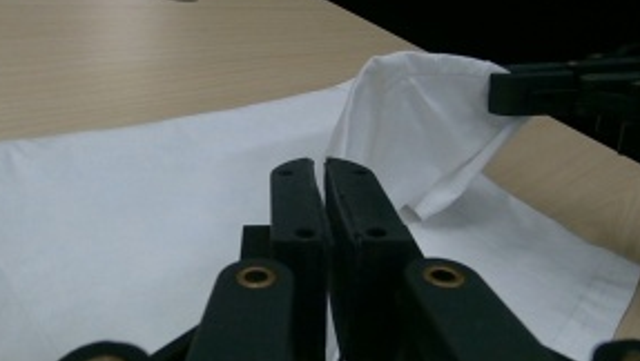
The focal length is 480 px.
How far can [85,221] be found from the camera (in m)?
0.21

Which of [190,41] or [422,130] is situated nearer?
[422,130]

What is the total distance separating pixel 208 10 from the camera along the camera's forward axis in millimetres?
518

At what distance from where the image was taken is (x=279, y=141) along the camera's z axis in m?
0.32

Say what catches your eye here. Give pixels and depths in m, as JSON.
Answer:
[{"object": "shirt", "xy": [83, 232], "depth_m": 0.203}]

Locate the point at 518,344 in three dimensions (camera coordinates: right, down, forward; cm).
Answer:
(2.3, 1.9, 5.9)

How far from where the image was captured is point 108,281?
0.19 m

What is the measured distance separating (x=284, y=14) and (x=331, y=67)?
0.16 m

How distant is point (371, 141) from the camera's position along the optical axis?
25.3cm

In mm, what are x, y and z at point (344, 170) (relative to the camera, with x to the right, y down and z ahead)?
(5, -2, 107)

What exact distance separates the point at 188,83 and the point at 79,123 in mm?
103

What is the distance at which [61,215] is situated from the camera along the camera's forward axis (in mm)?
206

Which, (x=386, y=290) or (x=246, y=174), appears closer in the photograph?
(x=386, y=290)

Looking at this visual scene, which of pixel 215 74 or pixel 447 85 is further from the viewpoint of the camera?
pixel 215 74

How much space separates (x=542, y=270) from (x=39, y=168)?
277mm

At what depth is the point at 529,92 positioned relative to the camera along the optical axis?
257mm

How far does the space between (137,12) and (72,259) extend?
1.082 ft

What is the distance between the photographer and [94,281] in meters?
0.19
